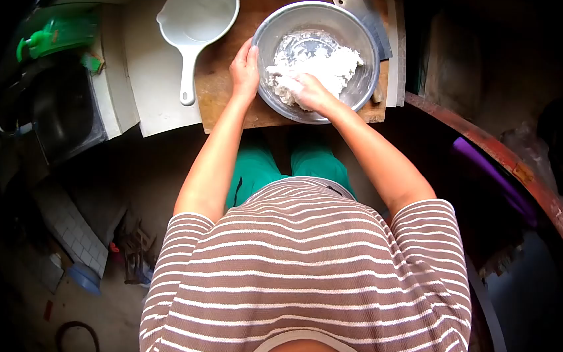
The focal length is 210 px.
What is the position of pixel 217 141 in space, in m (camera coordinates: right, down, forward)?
(-0.111, -0.062, 0.344)

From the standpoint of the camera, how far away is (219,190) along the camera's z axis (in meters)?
0.34

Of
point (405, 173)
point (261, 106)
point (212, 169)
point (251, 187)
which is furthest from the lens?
point (251, 187)

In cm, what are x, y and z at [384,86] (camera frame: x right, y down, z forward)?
(27.9, -25.0, 47.1)

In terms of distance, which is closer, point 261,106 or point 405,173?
point 405,173

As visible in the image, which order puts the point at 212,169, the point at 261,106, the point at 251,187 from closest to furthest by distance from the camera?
the point at 212,169, the point at 261,106, the point at 251,187

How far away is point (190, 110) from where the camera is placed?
51.5 centimetres

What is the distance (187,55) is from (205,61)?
3.65 inches

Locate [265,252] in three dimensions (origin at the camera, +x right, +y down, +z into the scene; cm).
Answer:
(-1.8, 8.2, 21.0)

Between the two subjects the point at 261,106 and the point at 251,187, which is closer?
the point at 261,106

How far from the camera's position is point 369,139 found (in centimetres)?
31.3

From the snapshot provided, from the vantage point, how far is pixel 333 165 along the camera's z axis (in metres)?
0.62

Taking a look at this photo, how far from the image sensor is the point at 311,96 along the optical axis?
1.113 ft

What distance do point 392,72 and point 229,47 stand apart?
44.9 centimetres

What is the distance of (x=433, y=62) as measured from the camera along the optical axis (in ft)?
1.70

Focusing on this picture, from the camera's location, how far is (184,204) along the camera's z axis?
30.2 centimetres

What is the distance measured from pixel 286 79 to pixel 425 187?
12.29 inches

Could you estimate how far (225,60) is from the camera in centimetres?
43.1

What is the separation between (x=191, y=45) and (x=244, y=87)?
0.16 metres

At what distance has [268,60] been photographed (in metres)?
0.43

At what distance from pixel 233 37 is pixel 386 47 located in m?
0.39

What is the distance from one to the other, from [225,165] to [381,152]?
266mm

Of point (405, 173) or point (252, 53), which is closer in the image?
point (405, 173)
